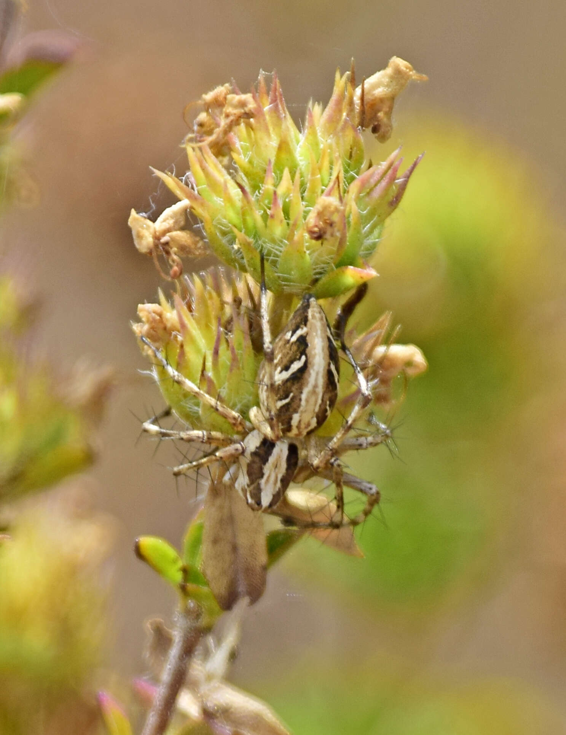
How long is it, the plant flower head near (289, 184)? 1.3 centimetres.
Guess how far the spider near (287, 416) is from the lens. 4.7 centimetres.
